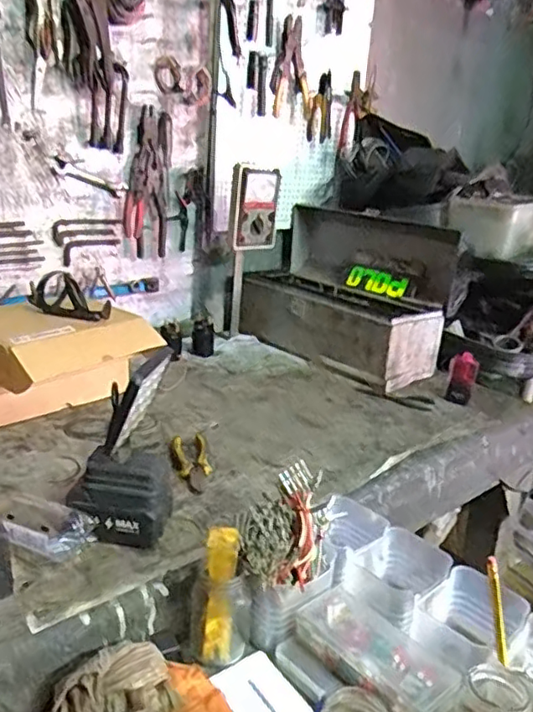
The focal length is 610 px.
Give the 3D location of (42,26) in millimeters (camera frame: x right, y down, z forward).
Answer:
(-376, -552, 1024)

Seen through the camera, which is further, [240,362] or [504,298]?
[504,298]

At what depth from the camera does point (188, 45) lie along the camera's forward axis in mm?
1264

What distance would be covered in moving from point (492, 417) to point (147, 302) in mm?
758

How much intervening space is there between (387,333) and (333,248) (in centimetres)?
45.8

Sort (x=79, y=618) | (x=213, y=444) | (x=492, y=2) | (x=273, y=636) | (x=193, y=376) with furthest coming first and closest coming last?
(x=492, y=2)
(x=193, y=376)
(x=213, y=444)
(x=273, y=636)
(x=79, y=618)

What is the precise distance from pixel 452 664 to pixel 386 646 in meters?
0.069

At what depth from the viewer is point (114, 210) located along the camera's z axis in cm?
124.1

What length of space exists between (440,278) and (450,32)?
0.931 metres

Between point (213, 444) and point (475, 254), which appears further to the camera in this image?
point (475, 254)

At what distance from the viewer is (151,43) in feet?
3.926

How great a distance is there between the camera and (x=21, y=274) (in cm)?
115.7

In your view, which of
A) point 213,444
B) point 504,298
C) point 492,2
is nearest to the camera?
point 213,444

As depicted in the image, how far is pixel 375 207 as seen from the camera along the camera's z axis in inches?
57.66

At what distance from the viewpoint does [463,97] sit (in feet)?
6.795

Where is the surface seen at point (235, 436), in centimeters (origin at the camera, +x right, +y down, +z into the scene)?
(-5.1, 13.1, 100.1)

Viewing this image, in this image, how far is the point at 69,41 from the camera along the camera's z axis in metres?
1.068

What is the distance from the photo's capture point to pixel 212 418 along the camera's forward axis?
3.466 ft

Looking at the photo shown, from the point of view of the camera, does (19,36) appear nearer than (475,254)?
Yes

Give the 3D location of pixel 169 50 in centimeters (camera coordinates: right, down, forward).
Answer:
(-19.5, -61.4, 123.5)

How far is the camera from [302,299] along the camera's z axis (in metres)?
1.372

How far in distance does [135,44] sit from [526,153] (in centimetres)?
146.1

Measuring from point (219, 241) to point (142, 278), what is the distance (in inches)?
10.09
